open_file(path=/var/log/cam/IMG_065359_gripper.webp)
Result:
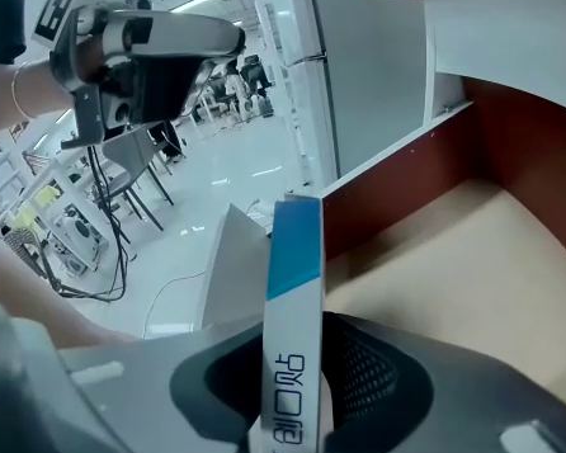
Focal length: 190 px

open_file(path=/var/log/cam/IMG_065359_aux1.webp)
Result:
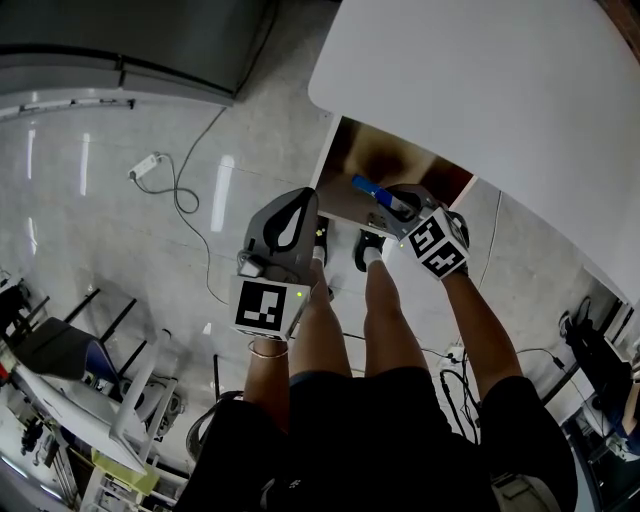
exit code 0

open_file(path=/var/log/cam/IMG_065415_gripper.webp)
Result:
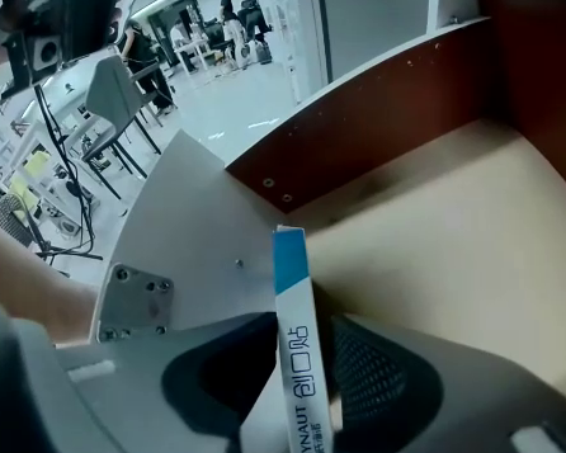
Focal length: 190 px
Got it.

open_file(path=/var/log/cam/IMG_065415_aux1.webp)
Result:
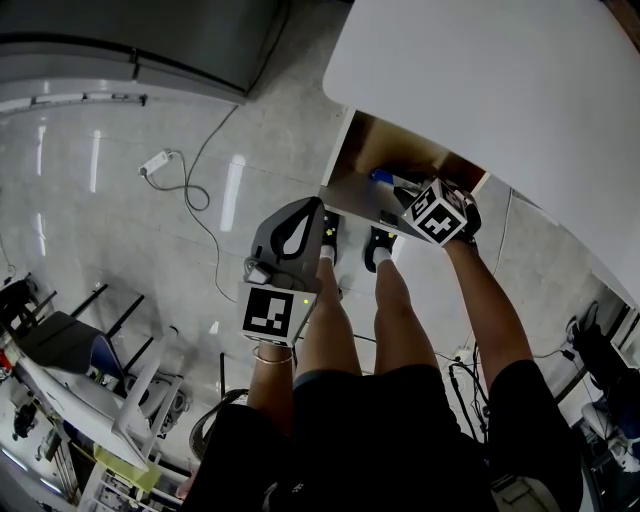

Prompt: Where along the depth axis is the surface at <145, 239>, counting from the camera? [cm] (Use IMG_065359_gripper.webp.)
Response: ~127 centimetres

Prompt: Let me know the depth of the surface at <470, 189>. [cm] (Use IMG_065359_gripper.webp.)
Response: ~16 centimetres

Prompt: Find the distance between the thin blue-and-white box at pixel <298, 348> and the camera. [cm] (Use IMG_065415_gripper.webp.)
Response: ~9 centimetres

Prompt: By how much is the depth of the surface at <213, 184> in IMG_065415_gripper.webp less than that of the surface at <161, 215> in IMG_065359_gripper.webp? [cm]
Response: 129 centimetres

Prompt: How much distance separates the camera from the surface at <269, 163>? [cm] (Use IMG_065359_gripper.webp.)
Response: ~163 centimetres

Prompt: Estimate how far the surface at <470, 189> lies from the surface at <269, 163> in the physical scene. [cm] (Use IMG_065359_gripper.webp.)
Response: ~160 centimetres

